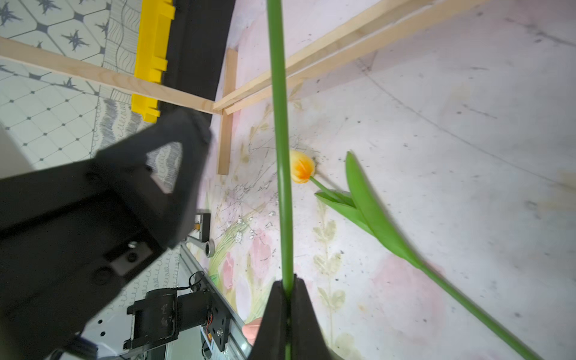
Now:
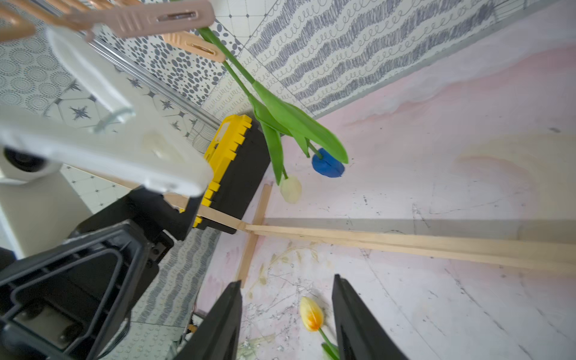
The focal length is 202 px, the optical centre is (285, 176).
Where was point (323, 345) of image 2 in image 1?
[317, 193]
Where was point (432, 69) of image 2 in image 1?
out of view
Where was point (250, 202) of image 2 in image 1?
[218, 83]
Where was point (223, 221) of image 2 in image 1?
[180, 101]
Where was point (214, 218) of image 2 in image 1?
[166, 98]
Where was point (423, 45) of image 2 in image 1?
out of view
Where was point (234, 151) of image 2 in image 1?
[171, 4]
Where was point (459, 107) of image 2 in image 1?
out of view
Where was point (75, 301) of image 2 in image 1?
moved
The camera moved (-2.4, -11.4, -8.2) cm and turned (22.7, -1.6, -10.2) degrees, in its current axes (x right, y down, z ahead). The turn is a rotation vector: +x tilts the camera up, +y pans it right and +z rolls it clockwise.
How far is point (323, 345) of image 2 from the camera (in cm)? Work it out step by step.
Same point in image 1: (317, 193)
Lens distortion: small, but non-square pixels can throw off triangulation
Depth ~ 29.7 cm
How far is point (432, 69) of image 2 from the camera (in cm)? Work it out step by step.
Same point in image 1: out of view, so can't triangulate
Depth ~ 36.8 cm
